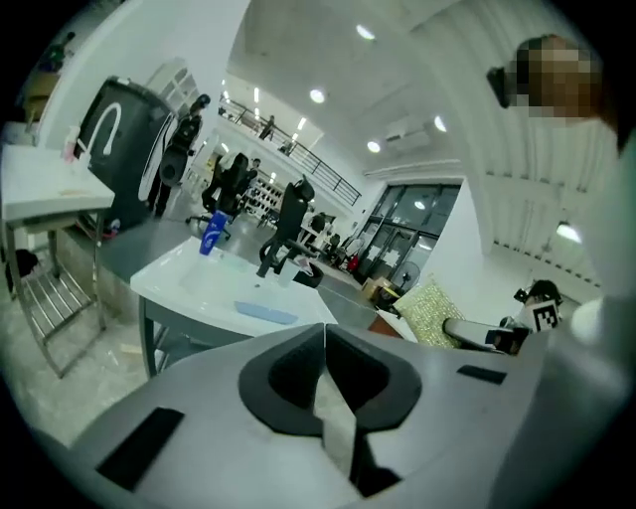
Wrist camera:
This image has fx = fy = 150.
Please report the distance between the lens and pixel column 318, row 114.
13.2 feet

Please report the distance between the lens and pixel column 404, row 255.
12.9 feet

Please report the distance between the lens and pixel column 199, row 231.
5.4 feet

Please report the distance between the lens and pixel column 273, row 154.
14.7 feet

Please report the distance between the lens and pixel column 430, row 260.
10.0 feet

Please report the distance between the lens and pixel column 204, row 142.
8.8 feet

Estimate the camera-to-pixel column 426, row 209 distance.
12.8 feet

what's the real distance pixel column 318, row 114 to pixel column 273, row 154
6.7 feet

